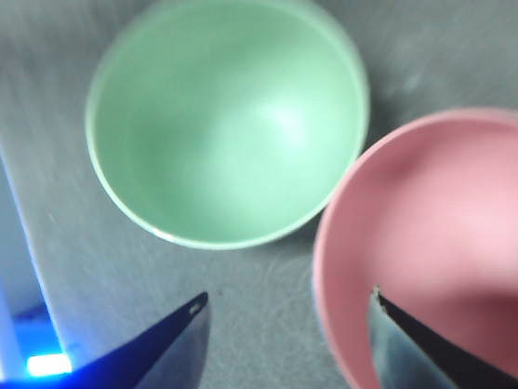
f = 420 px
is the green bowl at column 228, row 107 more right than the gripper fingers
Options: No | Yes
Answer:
No
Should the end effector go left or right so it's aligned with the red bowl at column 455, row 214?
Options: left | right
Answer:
right
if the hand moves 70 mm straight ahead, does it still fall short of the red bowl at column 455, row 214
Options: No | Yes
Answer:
Yes
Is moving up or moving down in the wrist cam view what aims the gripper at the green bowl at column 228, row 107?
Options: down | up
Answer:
up
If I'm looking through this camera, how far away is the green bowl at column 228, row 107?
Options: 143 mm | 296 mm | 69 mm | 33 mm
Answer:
296 mm
